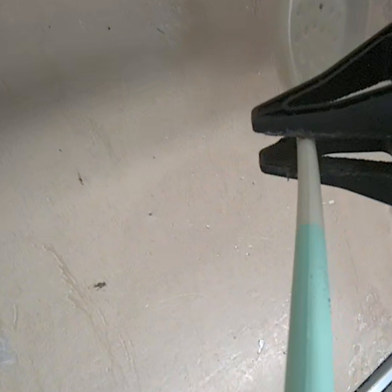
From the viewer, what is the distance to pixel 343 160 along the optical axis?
6.81 inches

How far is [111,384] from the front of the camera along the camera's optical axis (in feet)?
0.981

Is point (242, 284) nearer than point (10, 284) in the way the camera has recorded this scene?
No

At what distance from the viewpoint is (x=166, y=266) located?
321mm

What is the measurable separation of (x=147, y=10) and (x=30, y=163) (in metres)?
0.130

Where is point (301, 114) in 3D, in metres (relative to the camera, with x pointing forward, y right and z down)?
(0.169, 0.041, -0.029)

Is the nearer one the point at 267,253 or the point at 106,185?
the point at 106,185

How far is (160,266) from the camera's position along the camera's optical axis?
320 millimetres

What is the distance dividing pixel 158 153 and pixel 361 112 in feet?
0.647

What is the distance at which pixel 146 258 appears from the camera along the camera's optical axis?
318 millimetres

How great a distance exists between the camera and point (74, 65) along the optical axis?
32.6 cm

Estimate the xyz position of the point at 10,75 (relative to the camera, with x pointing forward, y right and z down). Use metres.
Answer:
(0.313, -0.105, -0.067)

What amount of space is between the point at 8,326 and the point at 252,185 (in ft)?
0.585

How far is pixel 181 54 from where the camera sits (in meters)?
0.350

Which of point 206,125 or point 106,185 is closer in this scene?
point 106,185

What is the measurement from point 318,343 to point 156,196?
23.2 cm

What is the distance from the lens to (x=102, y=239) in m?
0.313
